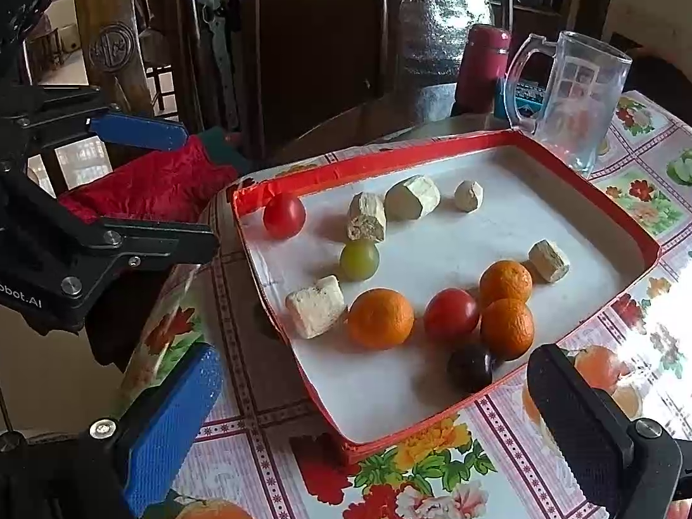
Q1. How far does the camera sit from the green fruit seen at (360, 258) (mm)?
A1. about 245mm

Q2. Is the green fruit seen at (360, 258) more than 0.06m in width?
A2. no

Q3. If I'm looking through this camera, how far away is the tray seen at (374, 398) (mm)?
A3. about 198mm

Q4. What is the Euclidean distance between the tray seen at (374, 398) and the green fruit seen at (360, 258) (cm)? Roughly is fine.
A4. about 9cm

